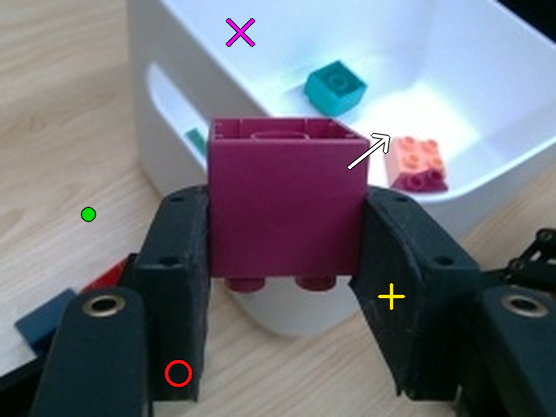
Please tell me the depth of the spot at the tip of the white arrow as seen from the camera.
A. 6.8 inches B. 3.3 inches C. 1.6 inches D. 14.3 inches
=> D.
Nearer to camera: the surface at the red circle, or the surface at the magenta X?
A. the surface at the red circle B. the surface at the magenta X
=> A.
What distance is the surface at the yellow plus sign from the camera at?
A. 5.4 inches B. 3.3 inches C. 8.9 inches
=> B.
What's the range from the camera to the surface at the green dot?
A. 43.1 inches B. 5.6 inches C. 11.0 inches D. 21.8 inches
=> C.
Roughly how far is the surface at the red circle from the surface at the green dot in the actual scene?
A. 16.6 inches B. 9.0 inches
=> B.
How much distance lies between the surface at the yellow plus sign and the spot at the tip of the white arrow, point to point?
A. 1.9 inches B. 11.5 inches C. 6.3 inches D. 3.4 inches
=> B.
